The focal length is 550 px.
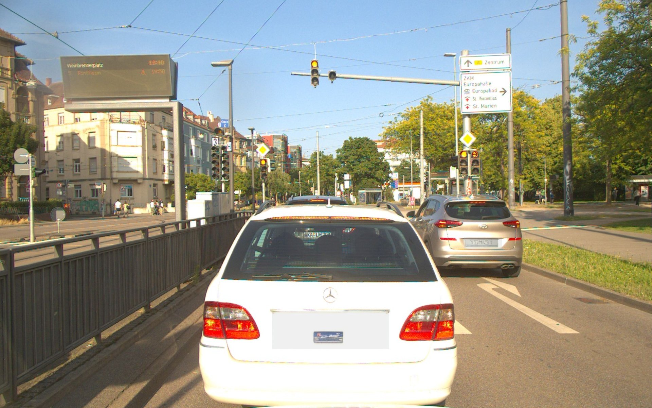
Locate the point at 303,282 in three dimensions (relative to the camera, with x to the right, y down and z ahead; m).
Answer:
(-0.17, 0.47, 3.32)

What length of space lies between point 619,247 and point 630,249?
615mm

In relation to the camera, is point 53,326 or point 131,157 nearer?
point 53,326

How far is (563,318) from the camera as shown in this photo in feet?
24.0

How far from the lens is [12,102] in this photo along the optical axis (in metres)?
50.5

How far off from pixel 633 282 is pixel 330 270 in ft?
25.9

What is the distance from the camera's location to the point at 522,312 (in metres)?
7.65

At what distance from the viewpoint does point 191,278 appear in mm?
8426

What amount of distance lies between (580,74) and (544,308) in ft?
67.1

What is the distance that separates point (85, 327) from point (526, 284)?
807cm

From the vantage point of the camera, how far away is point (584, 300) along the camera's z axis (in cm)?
874

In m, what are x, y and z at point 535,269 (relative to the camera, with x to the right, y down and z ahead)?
(4.47, 1.44, 12.01)

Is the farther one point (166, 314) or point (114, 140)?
point (114, 140)

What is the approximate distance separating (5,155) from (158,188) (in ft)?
129

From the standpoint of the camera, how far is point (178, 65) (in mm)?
8765

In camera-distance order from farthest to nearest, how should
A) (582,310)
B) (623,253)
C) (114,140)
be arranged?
(114,140), (623,253), (582,310)

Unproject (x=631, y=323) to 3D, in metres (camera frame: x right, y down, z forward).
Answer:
(3.84, 1.49, 7.02)

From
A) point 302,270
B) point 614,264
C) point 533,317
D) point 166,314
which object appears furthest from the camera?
point 614,264

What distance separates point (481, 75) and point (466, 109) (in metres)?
1.22

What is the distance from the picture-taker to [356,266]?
3589 mm

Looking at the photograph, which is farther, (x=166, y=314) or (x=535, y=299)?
(x=535, y=299)

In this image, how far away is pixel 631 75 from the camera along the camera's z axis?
2104 cm

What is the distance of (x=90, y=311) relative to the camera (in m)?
4.70
